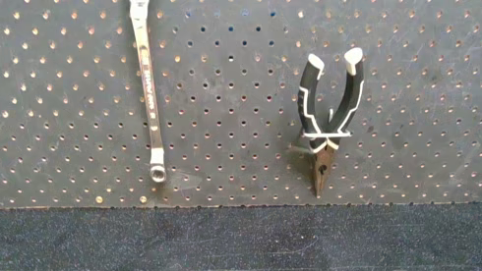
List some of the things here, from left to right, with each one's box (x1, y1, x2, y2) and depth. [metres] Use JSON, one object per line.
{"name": "silver combination wrench", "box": [130, 0, 166, 183], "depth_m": 0.293}
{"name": "black needle-nose pliers", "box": [298, 47, 364, 196], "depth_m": 0.310}

